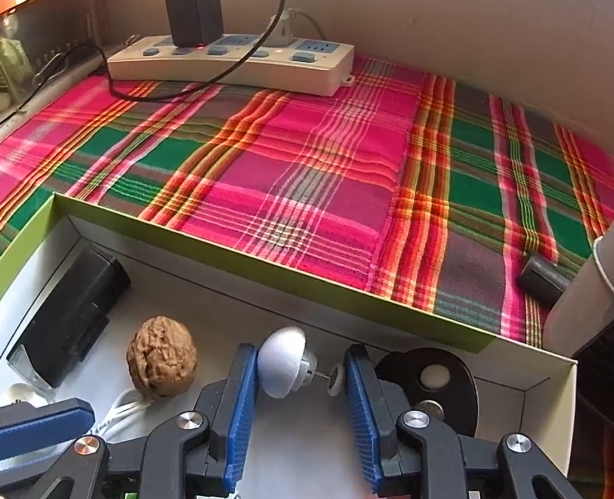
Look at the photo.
Q1. If you stretched a string from pixel x=515, y=159 straight to pixel x=129, y=166, how long would it be?
A1. approximately 27.8 cm

Q2. What distance separates pixel x=129, y=166 from the camera?
A2. approximately 20.1 cm

Q3. The cream power strip near x=233, y=59 or the black round disc near x=430, y=380: which one is nearer the camera?
A3. the black round disc

Q4. If I'm looking through this camera, how far away is pixel x=270, y=203?
A4. approximately 18.1 cm

Q5. Need to know the nearer one: pixel x=515, y=159 or pixel x=318, y=333.
A5. pixel x=318, y=333

Q6. Looking at this photo, what's the depth of pixel x=262, y=307?
A6. approximately 13.8 cm

Q7. I want to know how far pixel x=521, y=144 is from the camera.
A7. approximately 24.0 cm

